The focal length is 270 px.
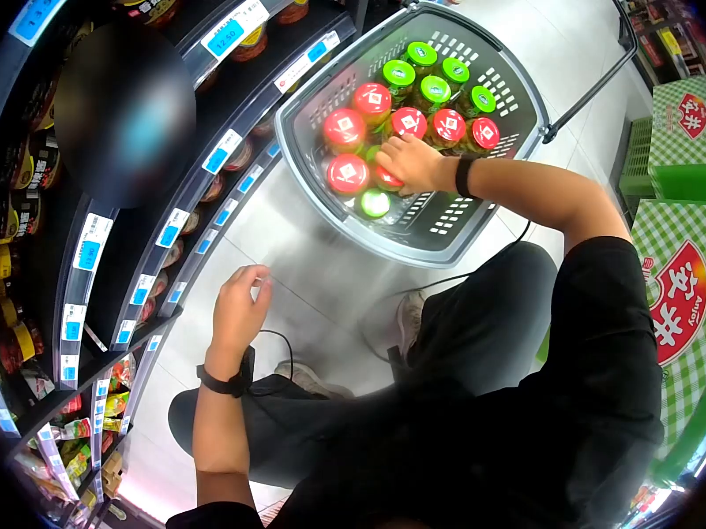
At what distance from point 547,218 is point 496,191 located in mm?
83

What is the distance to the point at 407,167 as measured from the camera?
1.380ft

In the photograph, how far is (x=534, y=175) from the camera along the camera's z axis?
10.46 inches

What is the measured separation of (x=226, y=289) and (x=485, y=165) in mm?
400

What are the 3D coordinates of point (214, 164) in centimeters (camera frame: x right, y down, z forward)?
(-23.6, -16.7, 39.3)

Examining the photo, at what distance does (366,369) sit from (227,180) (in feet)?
2.308

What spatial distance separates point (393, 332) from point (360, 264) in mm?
238

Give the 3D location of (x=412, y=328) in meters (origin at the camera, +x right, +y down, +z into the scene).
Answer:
(0.173, 0.190, 0.768)

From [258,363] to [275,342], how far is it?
4.26 inches

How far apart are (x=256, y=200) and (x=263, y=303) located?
48.6 centimetres

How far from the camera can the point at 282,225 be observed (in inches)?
29.50

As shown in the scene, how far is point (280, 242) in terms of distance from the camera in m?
0.756

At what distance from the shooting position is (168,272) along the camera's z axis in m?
0.609

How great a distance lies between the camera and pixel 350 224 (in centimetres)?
38.3

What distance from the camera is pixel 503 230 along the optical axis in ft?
2.711

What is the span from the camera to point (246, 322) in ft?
1.115

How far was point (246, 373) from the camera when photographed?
0.367 m

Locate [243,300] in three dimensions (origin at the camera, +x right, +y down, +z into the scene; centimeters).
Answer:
(-14.8, 5.0, 34.4)
